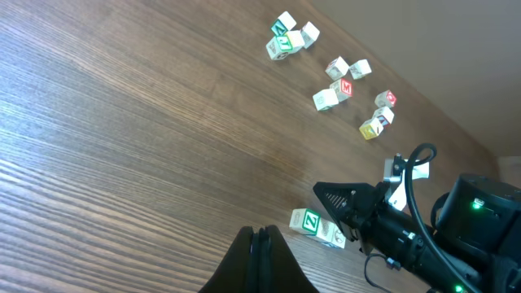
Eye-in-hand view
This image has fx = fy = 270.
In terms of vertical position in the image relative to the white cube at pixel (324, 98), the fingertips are further down.
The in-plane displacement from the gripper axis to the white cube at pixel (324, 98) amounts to 0.113 m right and 0.056 m down.
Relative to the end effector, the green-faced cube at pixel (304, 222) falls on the right.
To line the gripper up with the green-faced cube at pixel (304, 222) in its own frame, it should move 0.063 m right and 0.189 m down.
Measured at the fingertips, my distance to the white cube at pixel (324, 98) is 0.409 m.
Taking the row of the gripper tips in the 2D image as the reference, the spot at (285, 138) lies above it.
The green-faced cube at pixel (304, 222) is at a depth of 0.374 m.
